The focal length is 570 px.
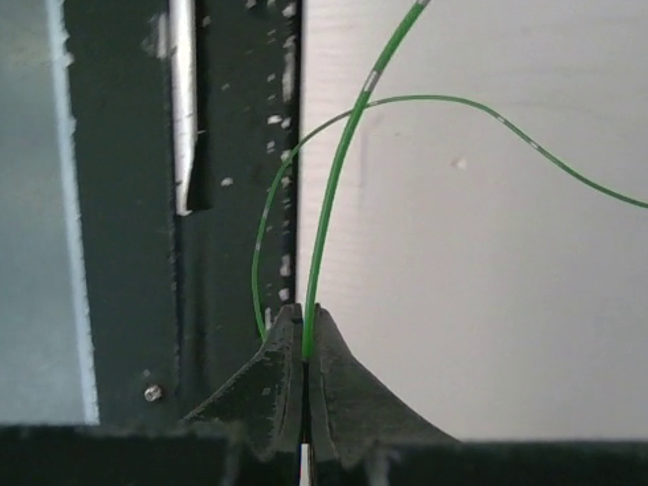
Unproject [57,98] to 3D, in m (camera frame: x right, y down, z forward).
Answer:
(-0.136, -0.074, 0.290)

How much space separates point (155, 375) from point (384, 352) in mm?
131

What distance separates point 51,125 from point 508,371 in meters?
0.258

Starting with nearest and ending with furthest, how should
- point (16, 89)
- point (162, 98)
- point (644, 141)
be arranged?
point (644, 141) < point (162, 98) < point (16, 89)

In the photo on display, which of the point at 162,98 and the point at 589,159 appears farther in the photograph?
the point at 162,98

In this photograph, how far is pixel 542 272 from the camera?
0.241m

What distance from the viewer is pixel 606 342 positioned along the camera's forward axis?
24.0cm

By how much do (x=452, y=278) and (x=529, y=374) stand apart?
5.5 centimetres

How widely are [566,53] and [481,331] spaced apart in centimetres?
11.9

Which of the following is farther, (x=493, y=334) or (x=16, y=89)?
(x=16, y=89)

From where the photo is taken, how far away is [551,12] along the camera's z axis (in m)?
0.216

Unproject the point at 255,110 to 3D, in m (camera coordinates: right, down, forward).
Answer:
(-0.031, -0.060, 0.260)

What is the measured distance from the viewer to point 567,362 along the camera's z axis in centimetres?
24.7

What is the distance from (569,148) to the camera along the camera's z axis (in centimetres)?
22.6

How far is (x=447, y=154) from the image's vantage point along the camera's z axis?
0.791 ft

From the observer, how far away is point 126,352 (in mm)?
317

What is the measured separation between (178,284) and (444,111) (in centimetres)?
15.8

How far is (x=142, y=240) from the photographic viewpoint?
0.965 feet

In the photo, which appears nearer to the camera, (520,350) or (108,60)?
(520,350)

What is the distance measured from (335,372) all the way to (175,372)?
0.231m

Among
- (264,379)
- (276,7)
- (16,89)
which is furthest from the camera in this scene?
(16,89)

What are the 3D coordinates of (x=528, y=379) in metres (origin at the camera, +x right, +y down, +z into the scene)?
(0.091, 0.061, 0.255)

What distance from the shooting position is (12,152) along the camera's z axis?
12.13 inches
